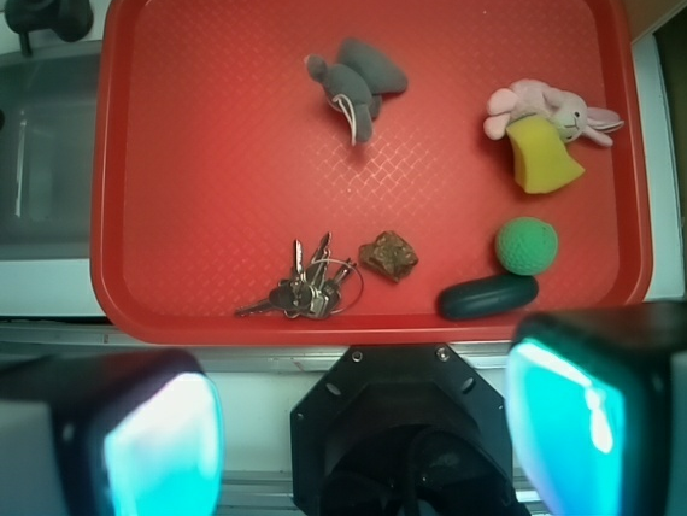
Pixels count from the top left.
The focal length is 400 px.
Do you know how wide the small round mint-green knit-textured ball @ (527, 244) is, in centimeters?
It measures about 4.2 cm.
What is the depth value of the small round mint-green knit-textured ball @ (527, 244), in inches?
10.7 in, roughly.
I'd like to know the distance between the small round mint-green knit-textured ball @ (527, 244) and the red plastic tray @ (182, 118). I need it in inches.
That's roughly 11.0 in.
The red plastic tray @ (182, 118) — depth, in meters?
It's about 0.312 m away.
